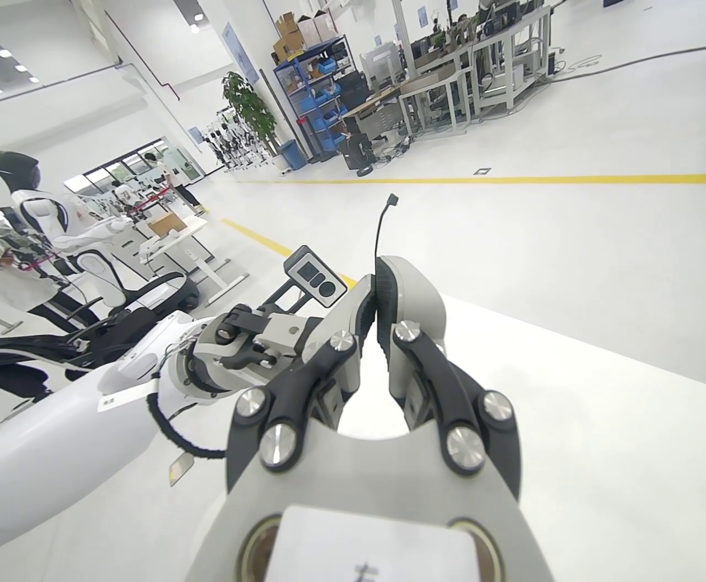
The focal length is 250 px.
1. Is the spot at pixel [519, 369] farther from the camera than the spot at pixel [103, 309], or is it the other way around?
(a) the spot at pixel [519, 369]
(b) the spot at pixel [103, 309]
b
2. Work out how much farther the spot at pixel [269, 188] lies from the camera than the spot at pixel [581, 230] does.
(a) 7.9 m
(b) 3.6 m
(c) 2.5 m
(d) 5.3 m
b
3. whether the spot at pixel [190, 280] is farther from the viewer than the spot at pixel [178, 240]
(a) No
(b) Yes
b
